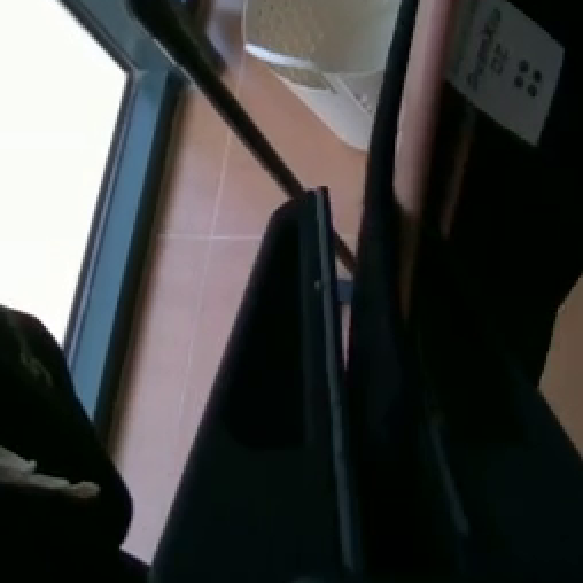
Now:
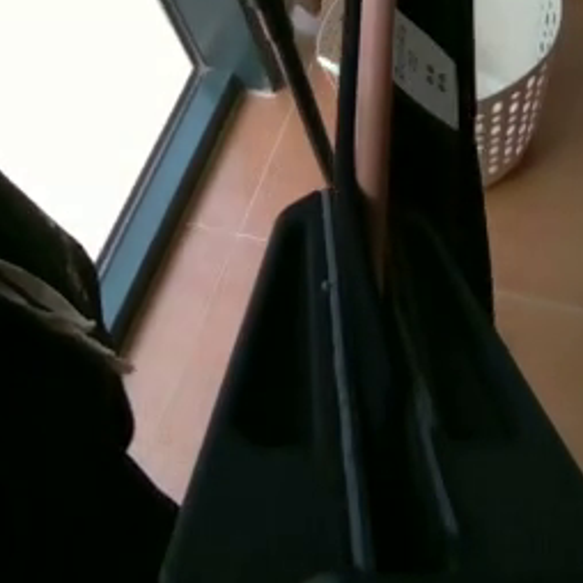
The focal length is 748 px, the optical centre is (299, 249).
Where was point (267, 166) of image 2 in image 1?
[225, 160]
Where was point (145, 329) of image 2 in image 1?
[140, 352]
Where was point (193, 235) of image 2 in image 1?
[167, 246]
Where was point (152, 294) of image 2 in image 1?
[139, 317]
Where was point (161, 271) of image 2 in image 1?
[143, 291]
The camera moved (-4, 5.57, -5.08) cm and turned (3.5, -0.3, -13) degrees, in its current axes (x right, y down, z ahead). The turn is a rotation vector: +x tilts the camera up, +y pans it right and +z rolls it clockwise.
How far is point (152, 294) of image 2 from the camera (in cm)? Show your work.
Same point in image 1: (139, 317)
Lens distortion: small
Without the rotation = (139, 317) rotated by (-3.5, 0.3, 13) degrees = (126, 325)
Shift in y = 325 − 294 = 31 px
Pixels from centre = 325 − 249 = 76 px
Depth = (focal length × move down − pixels from centre × move ahead) ÷ shift = (748 × 5.57 − 76 × (-5.08)) ÷ 31 = (4166.36 − (-386.08)) ÷ 31 = 4552.44 ÷ 31 = 146.9 cm
